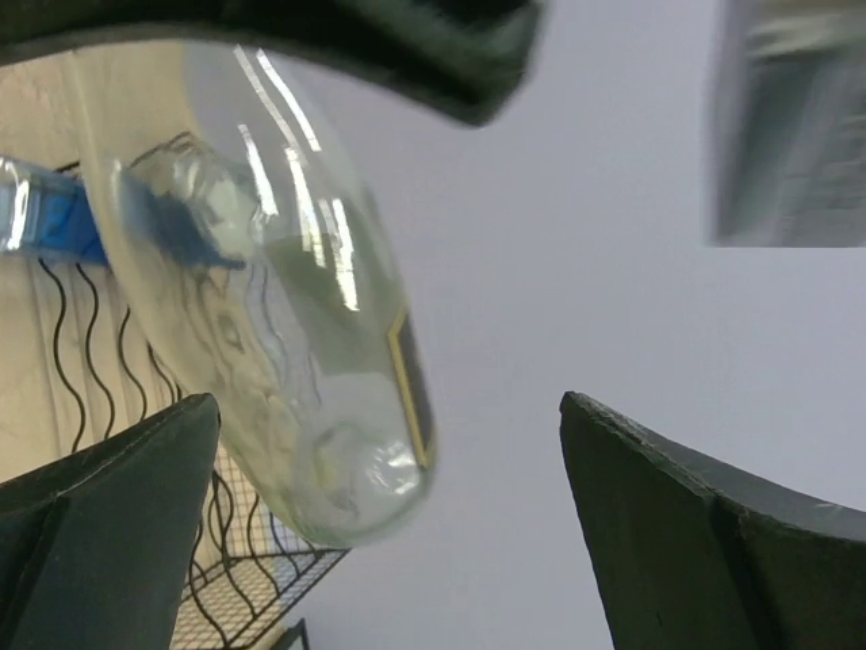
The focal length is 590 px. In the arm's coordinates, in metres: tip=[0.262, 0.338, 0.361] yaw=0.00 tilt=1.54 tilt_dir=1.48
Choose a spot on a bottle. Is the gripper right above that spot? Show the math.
Bottle: pixel (8, 209)
Spot straight below the gripper: (385, 437)
Offset right in the picture ≈ 0.016 m (as if seen from straight overhead; perspective puts the point's pixel left of the landing spot)
Offset up in the picture ≈ 0.219 m
Picture right, in the arm's axes = (cos(yaw), sin(yaw)) = (cos(0.00), sin(0.00)) = (1.000, 0.000)
Picture up, in the arm's axes = (-sin(yaw), cos(yaw)) = (0.000, 1.000)
Move = offset right · picture right + offset up · picture up = 0.016 · (1.000, 0.000) + 0.219 · (0.000, 1.000) = (0.016, 0.219) m
Goal = tip + move = (0.262, 0.338) + (0.016, 0.219) = (0.278, 0.557) m
Length of the move = √(0.016² + 0.219²) = 0.220 m
Lined up (within 0.02 m)? 0.220 ≥ 0.02, so no
